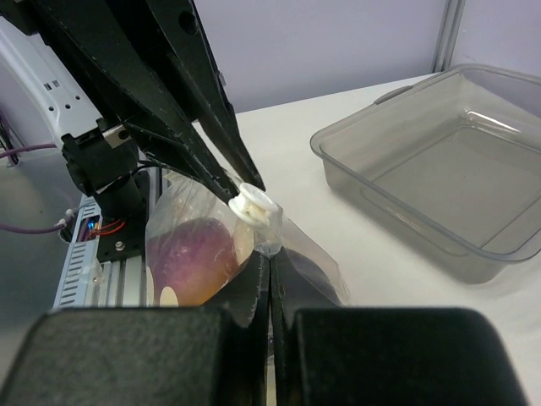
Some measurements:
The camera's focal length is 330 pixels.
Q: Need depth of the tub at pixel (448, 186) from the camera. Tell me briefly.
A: Roughly 509 millimetres from the viewpoint.
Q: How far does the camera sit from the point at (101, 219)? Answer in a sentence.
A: The camera is 524 millimetres from the point at (101, 219).
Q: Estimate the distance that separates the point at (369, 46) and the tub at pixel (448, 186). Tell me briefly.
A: Around 435 millimetres.
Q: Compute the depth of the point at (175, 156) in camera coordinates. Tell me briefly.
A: Around 182 millimetres.
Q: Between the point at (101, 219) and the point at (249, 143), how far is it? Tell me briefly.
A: Estimated: 299 millimetres.
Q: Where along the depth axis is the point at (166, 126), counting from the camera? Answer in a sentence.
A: I'd estimate 145 millimetres.
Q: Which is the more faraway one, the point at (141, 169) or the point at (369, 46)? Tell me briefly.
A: Probably the point at (369, 46).
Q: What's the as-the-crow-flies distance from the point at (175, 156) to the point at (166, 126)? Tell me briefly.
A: Close to 38 millimetres.
